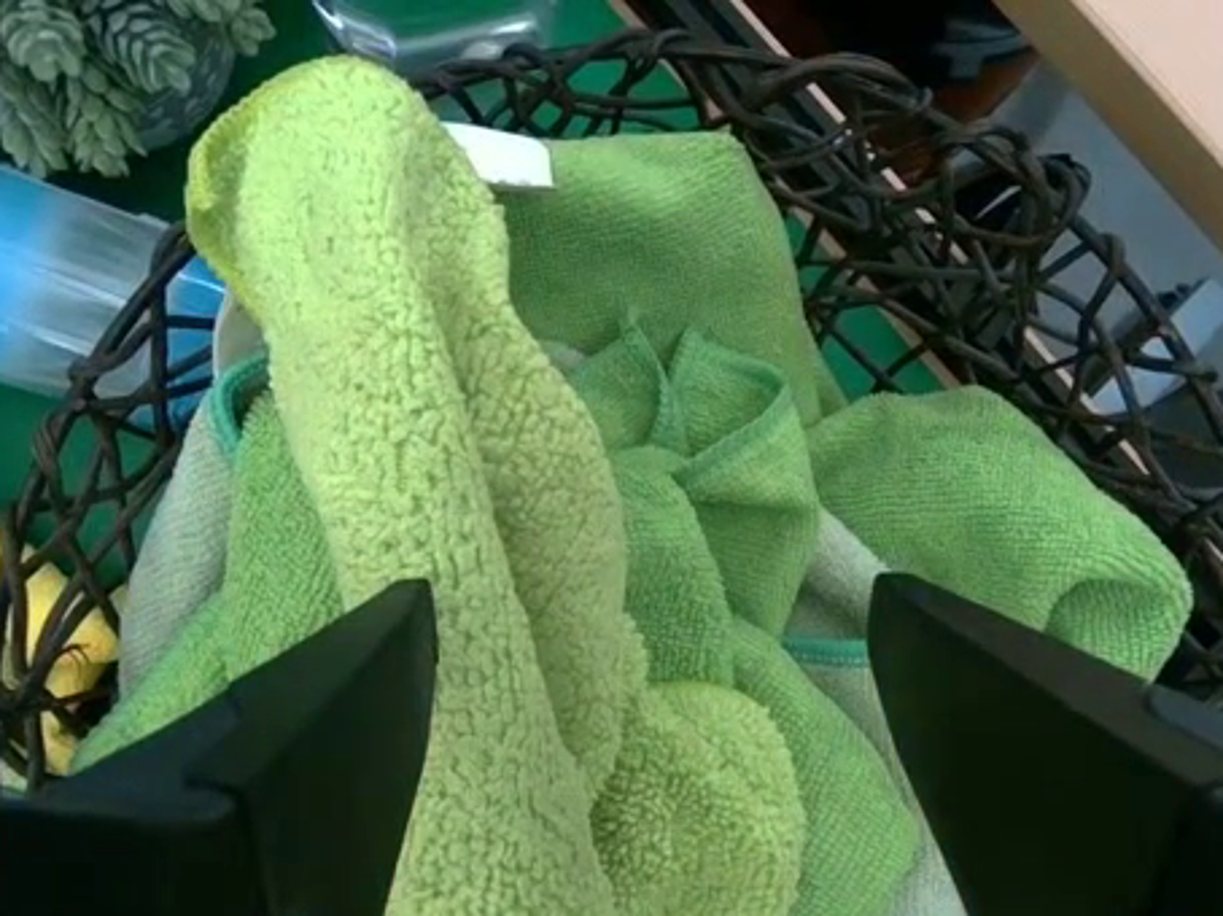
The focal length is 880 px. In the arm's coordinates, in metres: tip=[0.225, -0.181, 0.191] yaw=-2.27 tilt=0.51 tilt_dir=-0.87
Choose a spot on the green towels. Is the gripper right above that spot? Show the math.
Green towels: pixel (596, 542)
Going straight down, the gripper lands at: (607, 627)
Offset right in the image ≈ -0.002 m
Offset up in the image ≈ 0.013 m
Image right, in the arm's axes = (cos(yaw), sin(yaw)) = (cos(-2.27), sin(-2.27)) = (-0.644, -0.765)
Image up, in the arm's axes = (-sin(yaw), cos(yaw)) = (0.765, -0.644)
Move = offset right · image right + offset up · image up = -0.002 · (-0.644, -0.765) + 0.013 · (0.765, -0.644) = (0.011, -0.007) m
Target = tip + move = (0.225, -0.181) + (0.011, -0.007) = (0.236, -0.188) m
Length of the move = √(0.011² + (-0.007)²) = 0.013 m
Lined up (within 0.02 m)? 0.013 < 0.02, so yes
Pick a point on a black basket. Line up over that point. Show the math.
Black basket: pixel (973, 300)
Going straight down, the gripper lands at: (607, 627)
Offset right in the image ≈ 0.131 m
Offset up in the image ≈ 0.098 m
Image right, in the arm's axes = (cos(yaw), sin(yaw)) = (cos(-2.27), sin(-2.27)) = (-0.644, -0.765)
Image up, in the arm's axes = (-sin(yaw), cos(yaw)) = (0.765, -0.644)
Move = offset right · image right + offset up · image up = 0.131 · (-0.644, -0.765) + 0.098 · (0.765, -0.644) = (-0.009, -0.163) m
Target = tip + move = (0.225, -0.181) + (-0.009, -0.163) = (0.216, -0.344) m
Length of the move = √((-0.009)² + (-0.163)²) = 0.163 m
Lined up before moving (within 0.02 m)? 0.163 ≥ 0.02, so no
